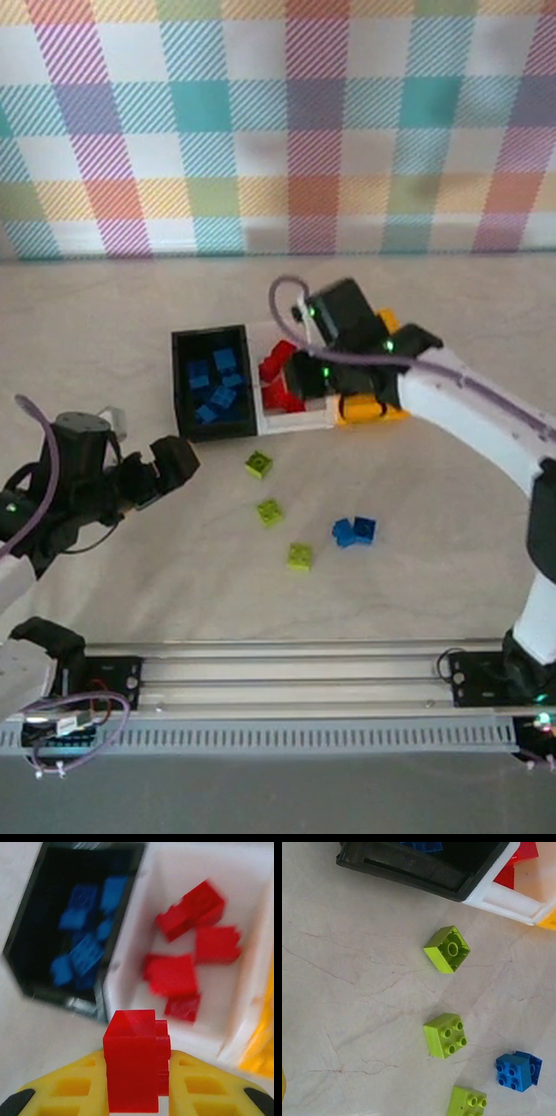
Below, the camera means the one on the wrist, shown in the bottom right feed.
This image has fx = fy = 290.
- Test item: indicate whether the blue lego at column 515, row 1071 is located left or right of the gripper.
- Right.
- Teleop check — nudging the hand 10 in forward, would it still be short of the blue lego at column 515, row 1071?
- No.
